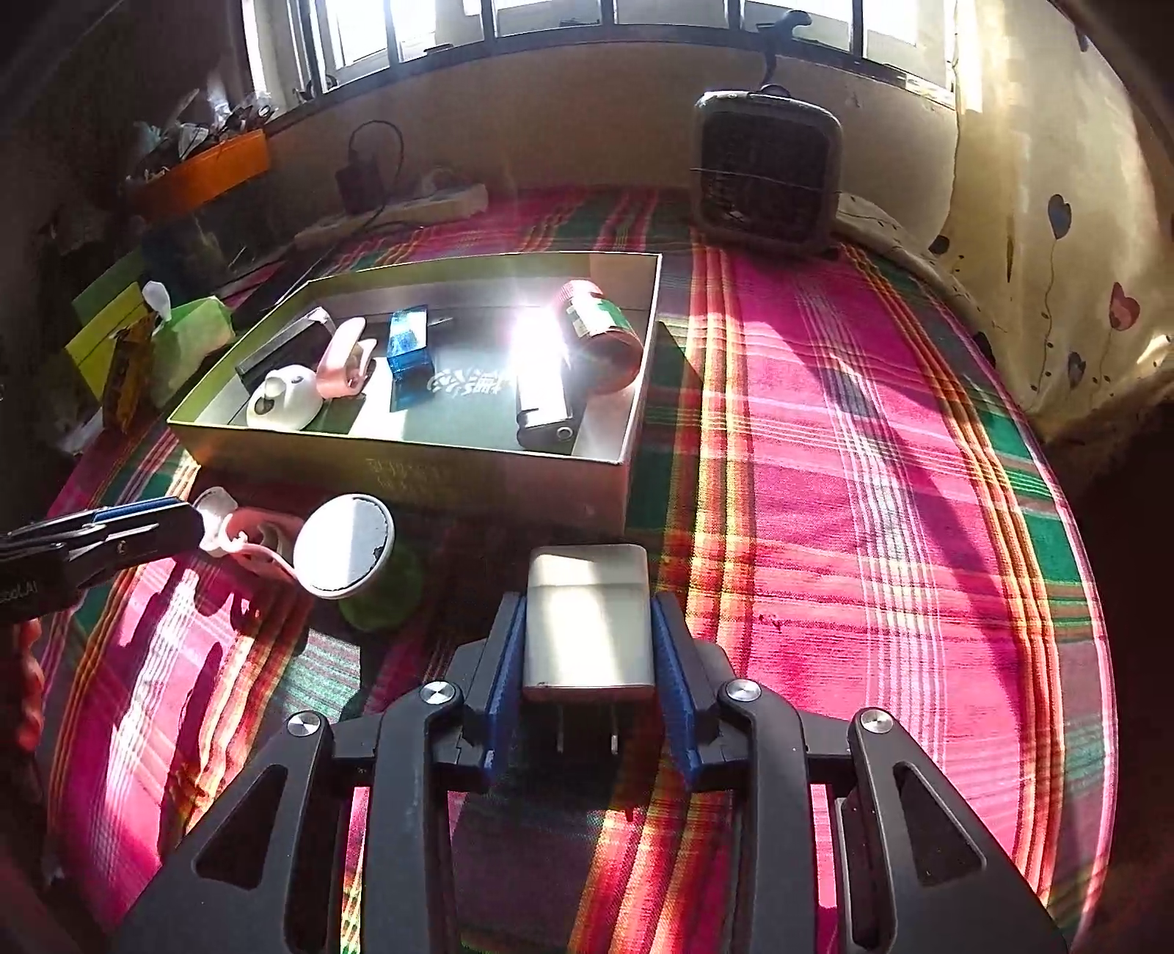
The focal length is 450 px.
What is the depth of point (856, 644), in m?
0.114
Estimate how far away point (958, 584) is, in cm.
12.0
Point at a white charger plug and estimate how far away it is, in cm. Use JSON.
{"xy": [588, 624], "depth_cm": 11.0}
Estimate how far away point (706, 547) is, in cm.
14.1
